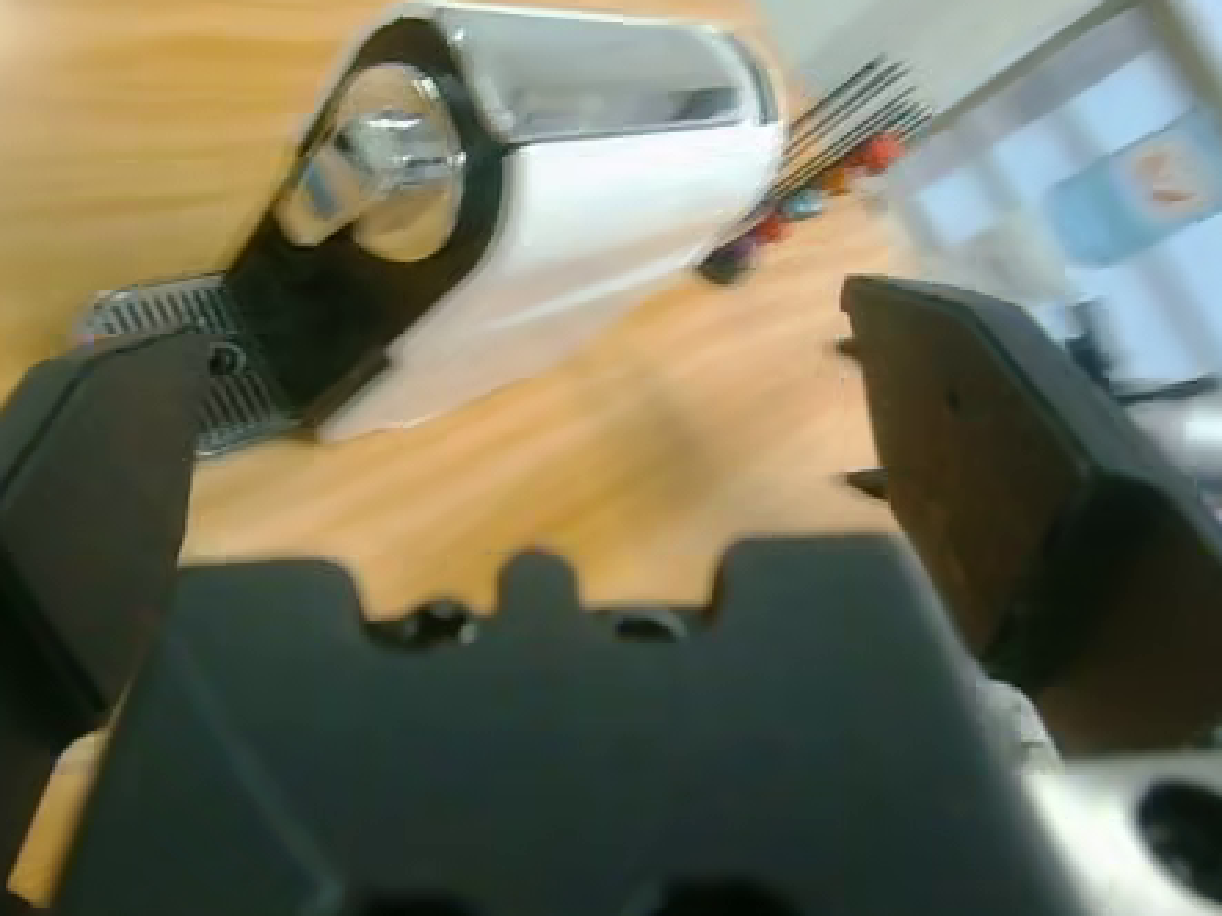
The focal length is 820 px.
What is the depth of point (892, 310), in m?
0.11
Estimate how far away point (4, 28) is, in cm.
40.3
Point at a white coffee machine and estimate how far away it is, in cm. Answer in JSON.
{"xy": [506, 169], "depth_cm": 25.4}
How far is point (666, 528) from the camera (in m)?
0.55
